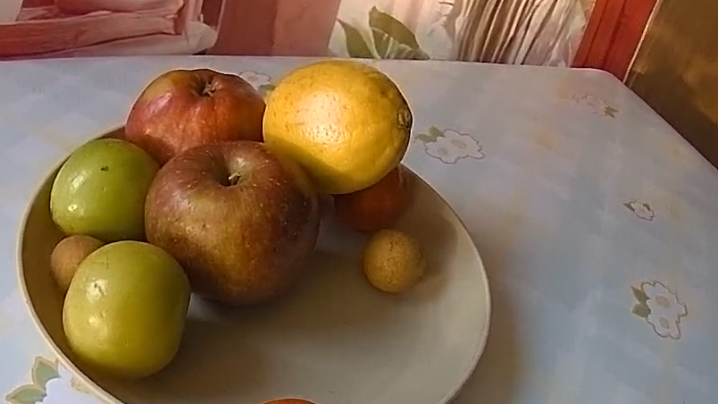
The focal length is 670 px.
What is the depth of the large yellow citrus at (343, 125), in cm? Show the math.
Real size ≈ 5.8 cm
Opposite edges: (285, 76), (394, 167)
Size in the image = √((394 - 285)² + (167 - 76)²) = 142 px
Distance from the camera = focal length × real size / size in the image = 670 × 5.8 / 142 = 27.4 cm
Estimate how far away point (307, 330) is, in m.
0.274
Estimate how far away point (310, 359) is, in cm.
26.3
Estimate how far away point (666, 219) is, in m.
0.407
